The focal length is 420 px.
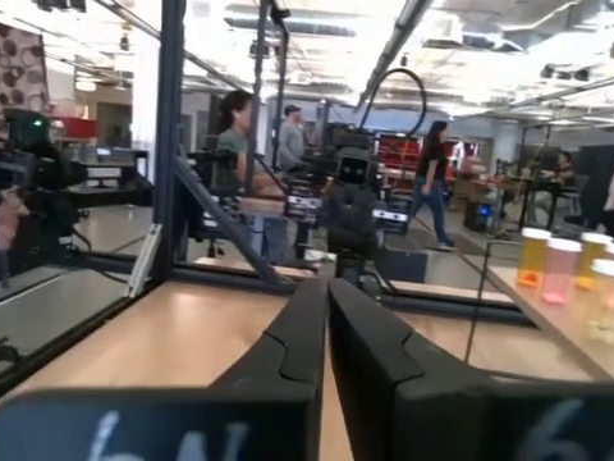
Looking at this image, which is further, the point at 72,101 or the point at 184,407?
the point at 72,101

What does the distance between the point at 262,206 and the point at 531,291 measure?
1764mm

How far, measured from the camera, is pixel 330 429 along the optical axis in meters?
0.409

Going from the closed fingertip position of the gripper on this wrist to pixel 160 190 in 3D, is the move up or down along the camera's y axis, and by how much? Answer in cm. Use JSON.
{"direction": "up", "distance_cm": 9.5}

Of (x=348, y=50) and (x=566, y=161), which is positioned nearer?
(x=348, y=50)

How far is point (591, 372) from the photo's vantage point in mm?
291

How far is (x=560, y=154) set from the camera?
4755mm

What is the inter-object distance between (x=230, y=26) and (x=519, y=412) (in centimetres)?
458.3

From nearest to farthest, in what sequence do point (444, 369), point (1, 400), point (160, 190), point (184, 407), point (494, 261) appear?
point (184, 407)
point (444, 369)
point (1, 400)
point (494, 261)
point (160, 190)

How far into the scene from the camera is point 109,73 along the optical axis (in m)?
3.989

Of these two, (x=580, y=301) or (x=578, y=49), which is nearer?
(x=580, y=301)

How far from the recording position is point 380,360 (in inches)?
2.64

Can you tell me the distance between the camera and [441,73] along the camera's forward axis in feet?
15.341

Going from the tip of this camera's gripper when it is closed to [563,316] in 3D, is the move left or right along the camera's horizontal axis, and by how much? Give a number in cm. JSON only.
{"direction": "right", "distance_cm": 22.3}

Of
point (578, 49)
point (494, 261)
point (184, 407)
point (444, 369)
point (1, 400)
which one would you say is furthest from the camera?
point (578, 49)

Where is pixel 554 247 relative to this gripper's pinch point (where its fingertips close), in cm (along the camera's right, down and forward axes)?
(23.2, -0.1, 29.4)

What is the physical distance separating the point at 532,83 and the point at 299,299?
5489 mm

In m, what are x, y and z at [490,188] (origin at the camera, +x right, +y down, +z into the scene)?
(2.133, -0.487, 4.871)

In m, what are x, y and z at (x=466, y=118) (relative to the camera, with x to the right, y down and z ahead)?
(1.881, -1.328, 4.933)

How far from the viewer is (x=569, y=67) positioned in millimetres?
4561

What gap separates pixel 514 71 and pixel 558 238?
16.492 feet

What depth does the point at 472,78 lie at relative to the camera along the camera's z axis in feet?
15.359

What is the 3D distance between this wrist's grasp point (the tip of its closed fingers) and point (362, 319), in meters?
0.028

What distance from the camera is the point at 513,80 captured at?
4.667 meters

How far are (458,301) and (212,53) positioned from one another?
157.11 inches

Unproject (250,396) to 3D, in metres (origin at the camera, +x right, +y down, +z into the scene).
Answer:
(-0.005, 0.014, 0.035)

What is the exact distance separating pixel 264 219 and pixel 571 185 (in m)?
4.126
